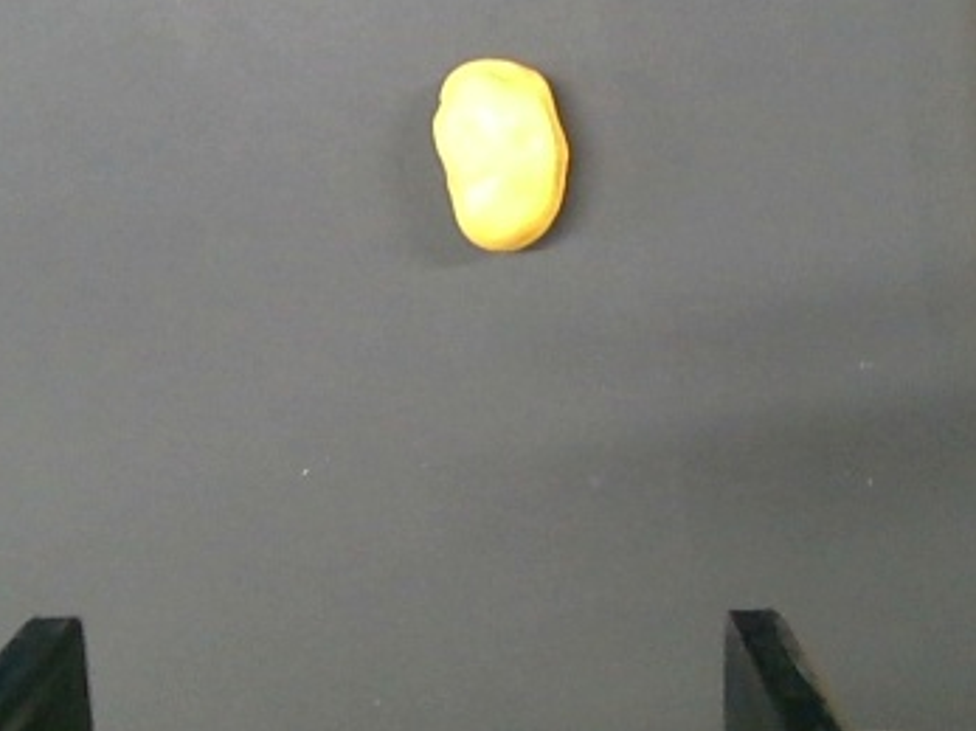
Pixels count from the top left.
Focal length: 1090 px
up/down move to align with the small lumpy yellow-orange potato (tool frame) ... Up: 0.097 m
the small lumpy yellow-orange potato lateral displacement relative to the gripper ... Right: 0.019 m
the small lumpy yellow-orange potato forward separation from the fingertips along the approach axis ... 0.361 m
